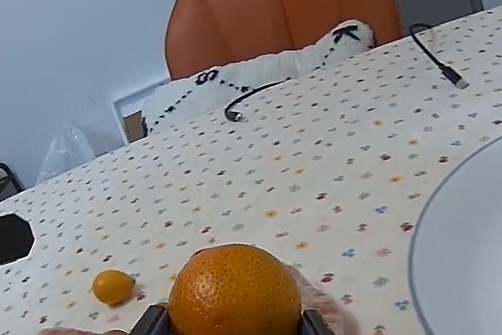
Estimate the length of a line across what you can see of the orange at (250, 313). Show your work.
Real size ≈ 3.2 cm
Opposite edges: (169, 313), (300, 313)
Size in the image = 300 - 169 = 131 px
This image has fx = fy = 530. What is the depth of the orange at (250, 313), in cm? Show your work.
Distance = focal length × real size / size in the image = 530 × 3.2 / 131 = 12.9 cm
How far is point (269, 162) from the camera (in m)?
0.442
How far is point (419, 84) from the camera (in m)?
0.451
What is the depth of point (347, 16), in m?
0.886
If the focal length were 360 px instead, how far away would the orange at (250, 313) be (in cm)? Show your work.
Distance = focal length × real size / size in the image = 360 × 3.2 / 131 = 8.8 cm
